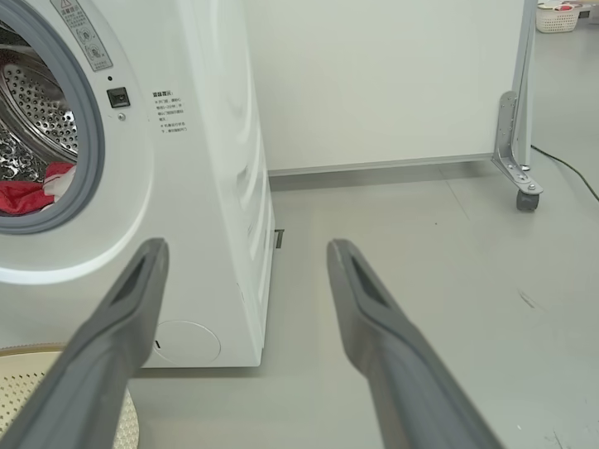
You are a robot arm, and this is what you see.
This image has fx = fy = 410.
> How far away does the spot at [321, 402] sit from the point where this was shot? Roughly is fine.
49 centimetres
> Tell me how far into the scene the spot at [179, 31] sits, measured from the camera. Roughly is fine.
35 centimetres
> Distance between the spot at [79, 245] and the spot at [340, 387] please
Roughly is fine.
36 centimetres
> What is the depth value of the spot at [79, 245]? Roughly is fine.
44 centimetres
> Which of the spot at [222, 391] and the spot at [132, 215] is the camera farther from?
the spot at [222, 391]
